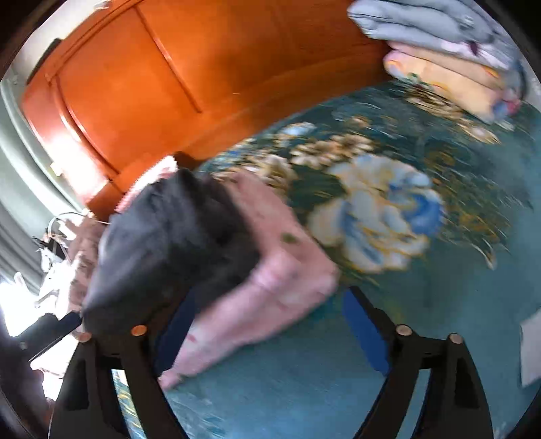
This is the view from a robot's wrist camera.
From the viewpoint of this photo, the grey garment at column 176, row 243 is 16.6 cm away.
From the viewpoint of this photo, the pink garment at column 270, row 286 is 17.7 cm away.
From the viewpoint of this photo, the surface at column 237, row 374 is 19.4 cm away.
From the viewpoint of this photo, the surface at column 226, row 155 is 46.2 cm away.
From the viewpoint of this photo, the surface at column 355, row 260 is 22.3 cm away.
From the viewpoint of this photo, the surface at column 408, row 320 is 16.6 cm away.
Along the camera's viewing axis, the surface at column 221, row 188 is 21.4 cm out.
